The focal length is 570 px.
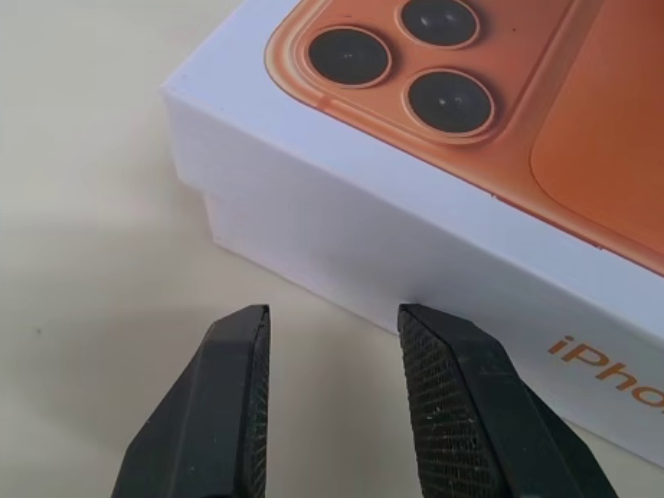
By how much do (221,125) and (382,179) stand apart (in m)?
0.028

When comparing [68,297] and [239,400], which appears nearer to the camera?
[239,400]

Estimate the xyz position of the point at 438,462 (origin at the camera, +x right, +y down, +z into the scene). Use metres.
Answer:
(0.016, 0.032, 0.084)

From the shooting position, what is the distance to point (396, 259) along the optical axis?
9.8cm

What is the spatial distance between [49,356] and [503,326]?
0.089 m

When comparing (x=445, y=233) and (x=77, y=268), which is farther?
(x=77, y=268)

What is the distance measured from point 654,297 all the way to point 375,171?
44 mm

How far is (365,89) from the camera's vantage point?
0.321ft

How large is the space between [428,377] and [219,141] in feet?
0.173

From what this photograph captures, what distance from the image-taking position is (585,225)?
0.089 metres

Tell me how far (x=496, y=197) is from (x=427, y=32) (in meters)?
0.037

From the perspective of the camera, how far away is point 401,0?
0.361 feet

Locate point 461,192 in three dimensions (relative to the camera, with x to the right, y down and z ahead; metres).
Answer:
(0.020, -0.009, 0.090)

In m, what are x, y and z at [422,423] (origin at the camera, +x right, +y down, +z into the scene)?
(0.015, 0.029, 0.094)

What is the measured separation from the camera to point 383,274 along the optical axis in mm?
102

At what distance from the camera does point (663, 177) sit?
0.097 m

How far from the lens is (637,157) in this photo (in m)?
0.098

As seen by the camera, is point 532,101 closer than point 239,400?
No

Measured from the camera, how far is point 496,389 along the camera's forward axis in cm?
8.0

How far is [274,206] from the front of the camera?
10.4 cm
